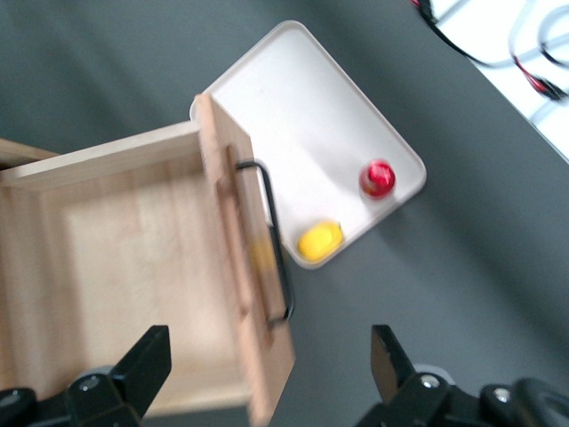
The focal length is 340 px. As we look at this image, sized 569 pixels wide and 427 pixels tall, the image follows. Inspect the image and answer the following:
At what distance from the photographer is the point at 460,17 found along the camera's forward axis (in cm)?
58.0

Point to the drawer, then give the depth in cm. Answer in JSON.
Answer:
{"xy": [134, 267], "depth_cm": 40.7}

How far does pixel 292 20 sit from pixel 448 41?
0.277 meters

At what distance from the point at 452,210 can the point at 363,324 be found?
0.245 meters

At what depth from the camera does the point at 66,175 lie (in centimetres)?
39.0

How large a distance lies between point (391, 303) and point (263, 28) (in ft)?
1.806

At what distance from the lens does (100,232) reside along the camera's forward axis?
41.6cm

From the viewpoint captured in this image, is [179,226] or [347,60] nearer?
[179,226]

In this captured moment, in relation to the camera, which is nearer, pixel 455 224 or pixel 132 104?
pixel 455 224

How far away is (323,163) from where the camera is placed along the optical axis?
612mm

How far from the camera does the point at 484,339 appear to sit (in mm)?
554

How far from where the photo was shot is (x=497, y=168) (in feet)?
1.840

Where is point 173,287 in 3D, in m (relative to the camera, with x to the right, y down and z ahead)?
(-0.133, 0.086, 0.397)

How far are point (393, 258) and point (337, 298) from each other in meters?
0.119

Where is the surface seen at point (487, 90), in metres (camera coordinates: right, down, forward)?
(0.333, -0.207, 0.568)

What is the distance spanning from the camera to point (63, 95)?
27.79 inches

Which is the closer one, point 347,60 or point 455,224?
point 455,224

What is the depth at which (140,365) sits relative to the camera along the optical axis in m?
0.112
